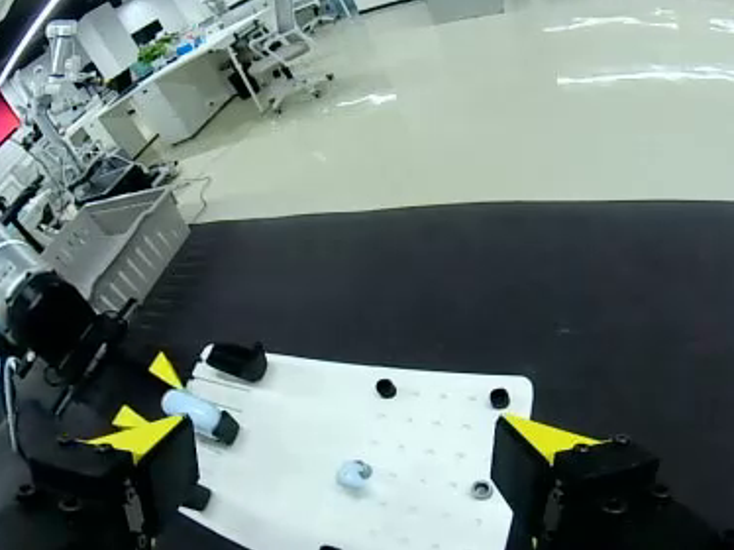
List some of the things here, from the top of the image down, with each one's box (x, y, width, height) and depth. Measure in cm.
1. white desk: [63, 10, 204, 143]; 338.0 cm
2. white cabinet: [131, 55, 103, 90]; 339.7 cm
3. gray plastic crate: [43, 189, 145, 121]; 46.0 cm
4. black plastic part: [206, 342, 61, 41]; 32.1 cm
5. light blue plastic part: [161, 389, 61, 47]; 27.3 cm
6. black plastic part: [212, 411, 27, 35]; 28.8 cm
7. light blue plastic part: [338, 460, 35, 31]; 23.2 cm

